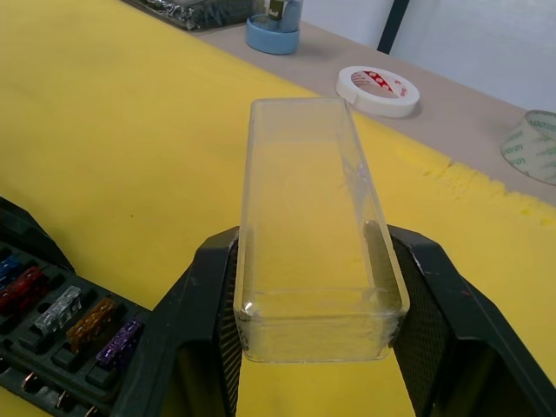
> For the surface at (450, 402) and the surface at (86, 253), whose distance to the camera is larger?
the surface at (86, 253)
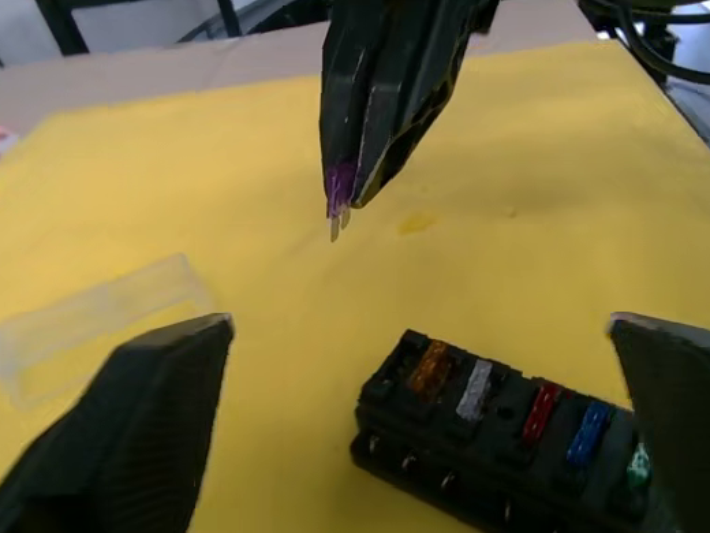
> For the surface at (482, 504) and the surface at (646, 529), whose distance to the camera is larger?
the surface at (482, 504)
